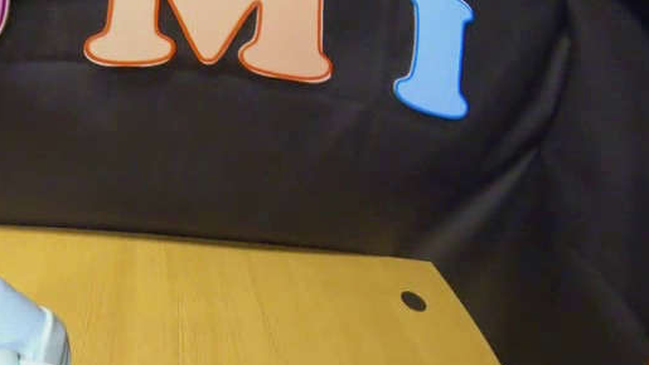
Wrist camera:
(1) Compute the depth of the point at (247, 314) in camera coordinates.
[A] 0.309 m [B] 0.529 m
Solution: [B]
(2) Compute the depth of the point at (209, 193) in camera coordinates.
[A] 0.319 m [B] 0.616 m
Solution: [B]
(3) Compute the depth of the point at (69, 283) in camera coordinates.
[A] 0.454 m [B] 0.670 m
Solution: [A]
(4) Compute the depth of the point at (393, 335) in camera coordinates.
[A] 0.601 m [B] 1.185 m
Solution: [A]
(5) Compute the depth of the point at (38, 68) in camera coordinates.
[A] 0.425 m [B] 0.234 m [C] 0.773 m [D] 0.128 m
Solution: [A]
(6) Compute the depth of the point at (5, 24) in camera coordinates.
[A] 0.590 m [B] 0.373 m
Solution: [B]
